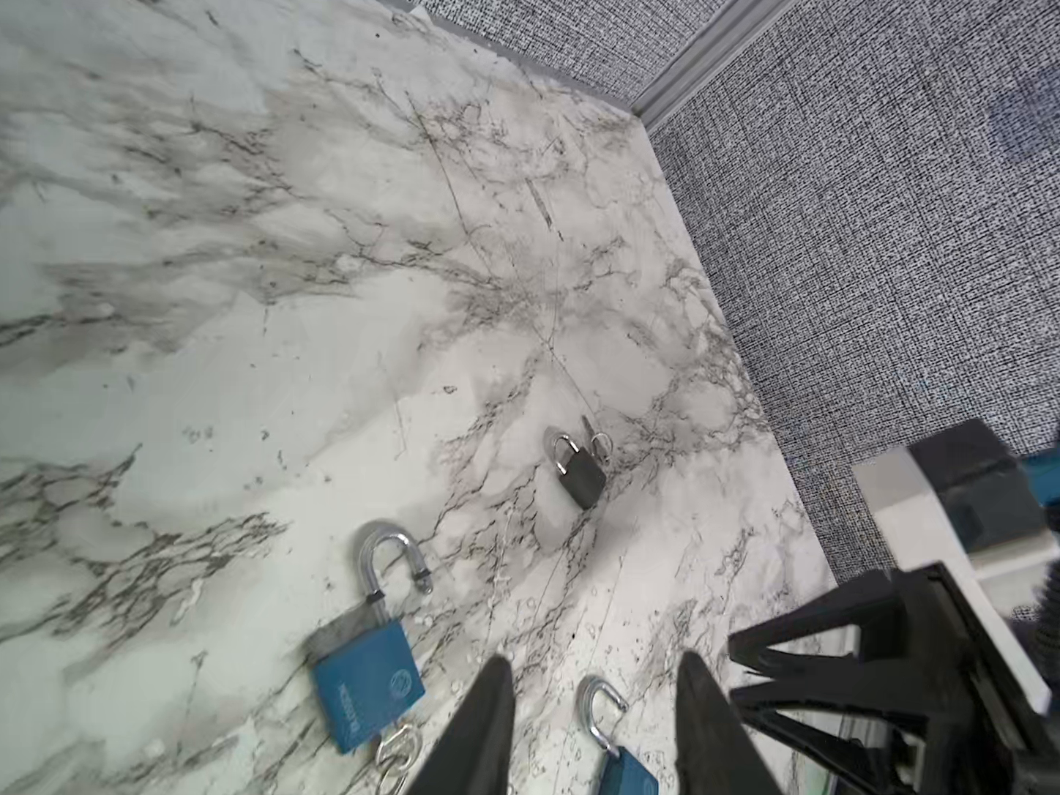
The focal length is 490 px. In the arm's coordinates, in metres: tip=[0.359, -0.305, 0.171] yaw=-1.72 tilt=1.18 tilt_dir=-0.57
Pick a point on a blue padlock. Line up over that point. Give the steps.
Blue padlock: pixel (363, 674)
Where the gripper would land: (588, 684)
Offset right in the image ≈ 0.020 m (measured parallel to the ground, though from here the point appears left of the landing spot)
Offset up in the image ≈ 0.009 m
Image right, in the arm's axes = (cos(yaw), sin(yaw)) = (cos(-1.72), sin(-1.72)) = (-0.149, -0.989)
Image up, in the arm's axes = (-sin(yaw), cos(yaw)) = (0.989, -0.149)
Move = offset right * image right + offset up * image up = 0.020 * (-0.149, -0.989) + 0.009 * (0.989, -0.149) = (0.006, -0.021) m
New position = tip + move = (0.359, -0.305) + (0.006, -0.021) = (0.365, -0.326) m
Distance to move = sqrt(0.006^2 + (-0.021)^2) = 0.022 m
Lined up to begin with (within 0.02 m)? 0.022 >= 0.02, so no
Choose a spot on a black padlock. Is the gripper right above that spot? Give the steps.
Black padlock: pixel (583, 476)
Where the gripper would land: (588, 684)
Offset right in the image ≈ 0.147 m
Offset up in the image ≈ 0.127 m
Image right, in the arm's axes = (cos(yaw), sin(yaw)) = (cos(-1.72), sin(-1.72)) = (-0.149, -0.989)
Image up, in the arm's axes = (-sin(yaw), cos(yaw)) = (0.989, -0.149)
Move = offset right * image right + offset up * image up = 0.147 * (-0.149, -0.989) + 0.127 * (0.989, -0.149) = (0.104, -0.164) m
New position = tip + move = (0.359, -0.305) + (0.104, -0.164) = (0.463, -0.469) m
Distance to move = sqrt(0.104^2 + (-0.164)^2) = 0.194 m
Lined up (within 0.02 m)? 0.194 >= 0.02, so no
